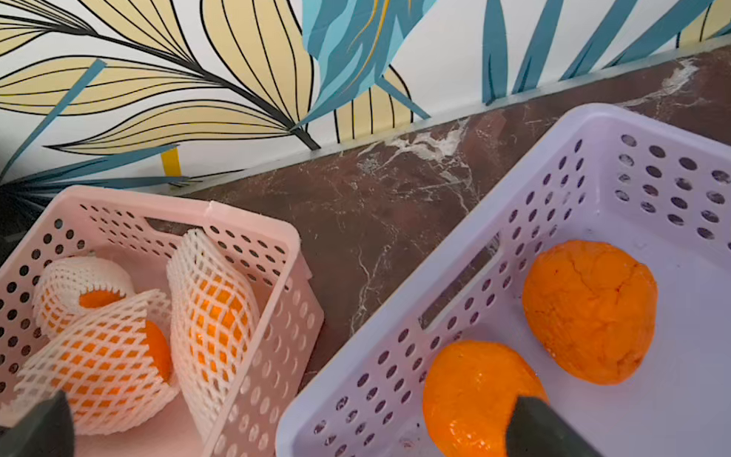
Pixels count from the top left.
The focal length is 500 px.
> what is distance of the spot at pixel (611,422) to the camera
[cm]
30.3 centimeters.
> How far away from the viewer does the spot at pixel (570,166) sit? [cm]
32.2 centimeters.
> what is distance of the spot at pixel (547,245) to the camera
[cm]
34.8 centimeters.
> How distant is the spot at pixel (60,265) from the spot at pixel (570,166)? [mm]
375 millimeters.
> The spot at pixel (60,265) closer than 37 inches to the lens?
Yes.
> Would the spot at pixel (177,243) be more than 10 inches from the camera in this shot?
Yes.
